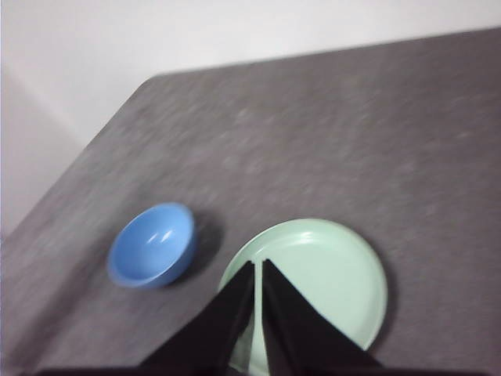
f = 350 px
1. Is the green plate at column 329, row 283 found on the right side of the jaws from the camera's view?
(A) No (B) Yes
(B) Yes
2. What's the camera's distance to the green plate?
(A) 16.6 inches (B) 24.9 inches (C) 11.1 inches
(A) 16.6 inches
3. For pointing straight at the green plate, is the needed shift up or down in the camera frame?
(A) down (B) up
(A) down
